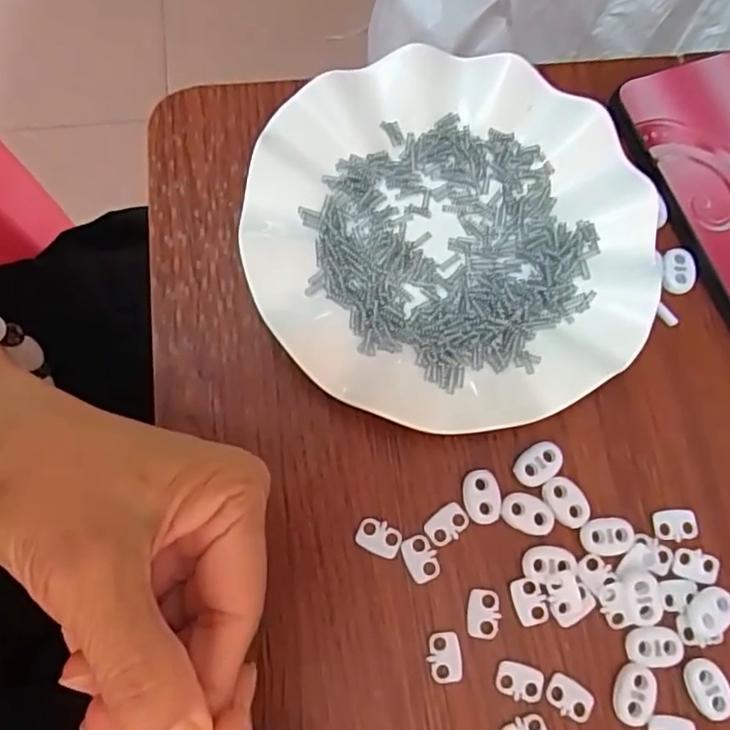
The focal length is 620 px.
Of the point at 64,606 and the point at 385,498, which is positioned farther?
the point at 385,498

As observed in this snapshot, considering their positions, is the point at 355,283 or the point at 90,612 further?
the point at 355,283

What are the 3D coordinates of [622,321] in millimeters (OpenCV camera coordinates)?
(113, -19, 272)

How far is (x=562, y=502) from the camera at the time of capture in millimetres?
266

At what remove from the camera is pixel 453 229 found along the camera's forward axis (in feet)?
0.984

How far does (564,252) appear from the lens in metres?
0.291

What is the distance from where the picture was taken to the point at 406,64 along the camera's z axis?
0.986 ft

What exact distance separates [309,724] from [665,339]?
23.1 cm

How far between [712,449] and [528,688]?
136 millimetres

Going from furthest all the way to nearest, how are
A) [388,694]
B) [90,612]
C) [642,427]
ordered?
[642,427] > [388,694] > [90,612]

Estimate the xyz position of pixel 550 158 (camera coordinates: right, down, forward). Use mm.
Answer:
(93, -103, 308)

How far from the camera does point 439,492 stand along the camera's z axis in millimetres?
269

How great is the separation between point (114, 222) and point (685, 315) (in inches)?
13.84

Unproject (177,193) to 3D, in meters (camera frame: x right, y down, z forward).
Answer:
(-0.092, -0.084, 0.303)

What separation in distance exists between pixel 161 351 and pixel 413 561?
14.6 centimetres

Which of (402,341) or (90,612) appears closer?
(90,612)

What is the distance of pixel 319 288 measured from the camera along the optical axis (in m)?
0.281

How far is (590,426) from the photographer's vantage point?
27.8 cm

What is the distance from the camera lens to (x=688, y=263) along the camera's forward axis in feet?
0.981

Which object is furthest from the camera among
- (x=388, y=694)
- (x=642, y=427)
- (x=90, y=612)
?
(x=642, y=427)

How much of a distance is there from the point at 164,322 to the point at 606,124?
23.3 cm

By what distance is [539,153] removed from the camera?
0.304 m
